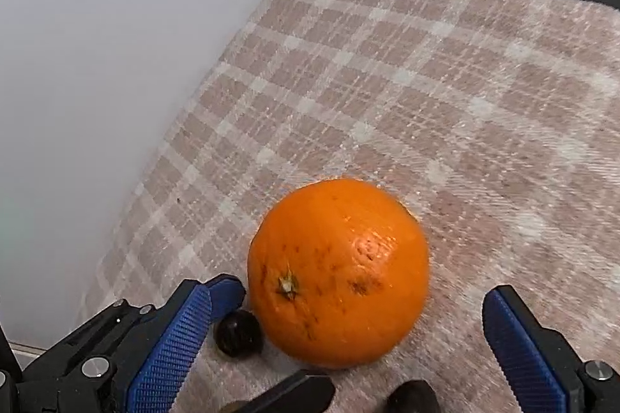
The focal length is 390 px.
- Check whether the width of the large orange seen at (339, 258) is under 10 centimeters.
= Yes
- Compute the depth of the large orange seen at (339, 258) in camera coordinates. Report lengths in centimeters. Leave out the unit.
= 12.5
